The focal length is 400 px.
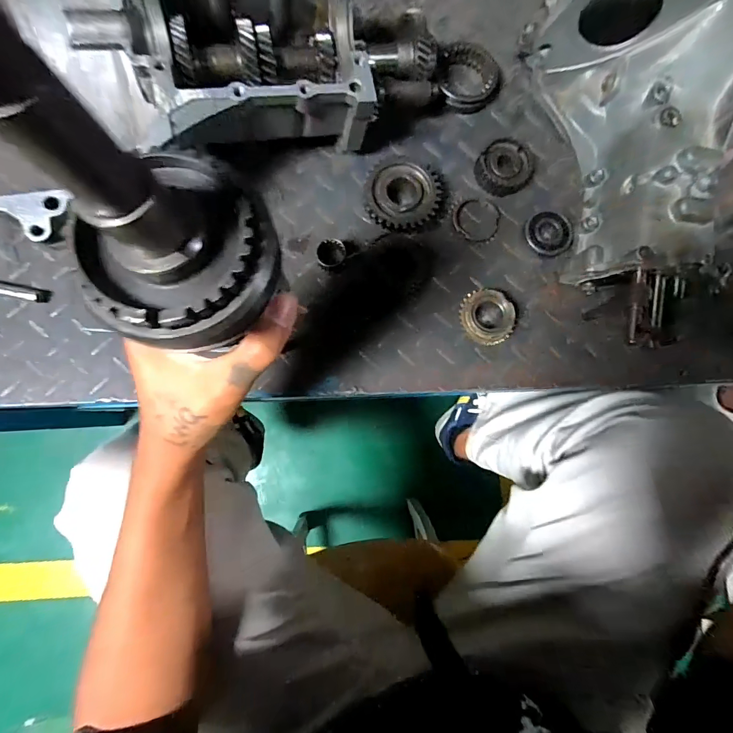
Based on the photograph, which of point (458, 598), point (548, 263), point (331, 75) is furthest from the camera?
point (458, 598)

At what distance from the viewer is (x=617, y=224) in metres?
0.386

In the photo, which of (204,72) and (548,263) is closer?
(204,72)

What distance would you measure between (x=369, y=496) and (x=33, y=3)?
39.76 inches

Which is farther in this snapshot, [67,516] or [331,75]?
[331,75]

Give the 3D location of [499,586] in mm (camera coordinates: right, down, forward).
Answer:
(151, 249, 453)

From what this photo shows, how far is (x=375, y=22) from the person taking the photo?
1.525ft

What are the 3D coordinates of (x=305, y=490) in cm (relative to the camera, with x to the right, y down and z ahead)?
(-16.2, 33.0, 106.2)

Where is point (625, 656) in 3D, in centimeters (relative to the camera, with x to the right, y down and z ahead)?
(25.8, 28.8, 39.7)

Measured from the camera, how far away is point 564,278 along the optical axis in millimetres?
418

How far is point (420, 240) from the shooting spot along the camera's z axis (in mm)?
416

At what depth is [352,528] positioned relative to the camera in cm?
104.5

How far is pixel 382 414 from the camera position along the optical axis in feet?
3.451

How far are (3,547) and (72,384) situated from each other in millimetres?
1058

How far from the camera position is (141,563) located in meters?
0.263

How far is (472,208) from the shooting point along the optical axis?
43.1cm

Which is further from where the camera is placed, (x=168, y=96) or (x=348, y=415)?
(x=348, y=415)

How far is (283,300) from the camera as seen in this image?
217mm

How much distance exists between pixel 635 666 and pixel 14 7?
2.783 ft

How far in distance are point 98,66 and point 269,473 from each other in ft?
2.884

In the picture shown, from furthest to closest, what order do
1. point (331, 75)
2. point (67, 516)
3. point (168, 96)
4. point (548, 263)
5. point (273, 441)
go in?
point (273, 441)
point (548, 263)
point (331, 75)
point (67, 516)
point (168, 96)

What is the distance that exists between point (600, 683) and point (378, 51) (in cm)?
66.4

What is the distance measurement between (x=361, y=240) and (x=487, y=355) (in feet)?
0.580
